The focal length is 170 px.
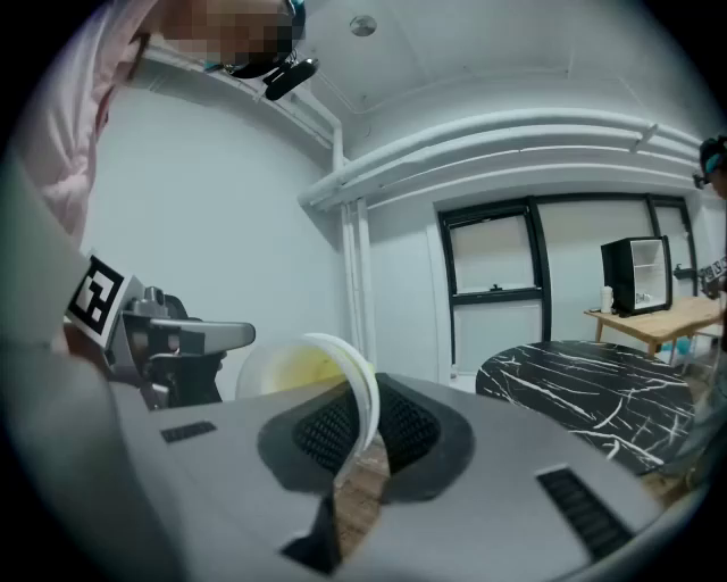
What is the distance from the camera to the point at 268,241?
1249mm

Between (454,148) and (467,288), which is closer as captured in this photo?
(454,148)

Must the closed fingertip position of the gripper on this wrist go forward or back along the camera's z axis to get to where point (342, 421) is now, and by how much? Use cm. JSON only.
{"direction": "back", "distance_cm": 3.0}

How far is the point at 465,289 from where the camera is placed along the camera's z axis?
1.524 meters

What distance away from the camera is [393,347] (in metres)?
1.604

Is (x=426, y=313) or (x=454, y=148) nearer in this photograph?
(x=454, y=148)

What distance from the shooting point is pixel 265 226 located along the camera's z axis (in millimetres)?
1225

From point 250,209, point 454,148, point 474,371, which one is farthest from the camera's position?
point 474,371

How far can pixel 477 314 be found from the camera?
57.10 inches

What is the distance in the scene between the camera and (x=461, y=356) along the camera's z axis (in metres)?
1.536

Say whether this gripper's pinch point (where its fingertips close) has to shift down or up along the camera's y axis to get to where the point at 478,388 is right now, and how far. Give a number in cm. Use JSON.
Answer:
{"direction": "down", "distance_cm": 26.6}

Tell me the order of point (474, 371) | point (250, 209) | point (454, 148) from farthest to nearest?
point (474, 371), point (250, 209), point (454, 148)

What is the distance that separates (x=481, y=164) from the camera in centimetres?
106.5

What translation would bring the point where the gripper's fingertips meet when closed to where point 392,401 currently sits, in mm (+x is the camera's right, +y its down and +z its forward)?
(20, 7, -24)

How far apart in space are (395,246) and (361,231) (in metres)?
0.341

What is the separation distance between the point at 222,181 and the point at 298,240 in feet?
2.617

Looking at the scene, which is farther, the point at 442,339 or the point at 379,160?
the point at 442,339

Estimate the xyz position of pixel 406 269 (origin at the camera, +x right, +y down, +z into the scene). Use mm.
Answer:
(341, -180, 1517)

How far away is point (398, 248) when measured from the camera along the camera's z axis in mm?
1545

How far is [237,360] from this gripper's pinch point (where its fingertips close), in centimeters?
132.2

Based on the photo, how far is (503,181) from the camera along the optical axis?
1.028 m

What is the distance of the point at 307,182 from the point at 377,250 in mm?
1058

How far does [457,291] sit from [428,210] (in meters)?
0.797

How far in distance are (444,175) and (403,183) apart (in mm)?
372

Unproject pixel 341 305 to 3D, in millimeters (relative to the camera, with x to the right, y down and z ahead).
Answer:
(-290, 165, 1849)

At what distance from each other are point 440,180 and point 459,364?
1762mm

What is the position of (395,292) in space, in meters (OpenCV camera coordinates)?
(0.257, 0.025, 1.575)
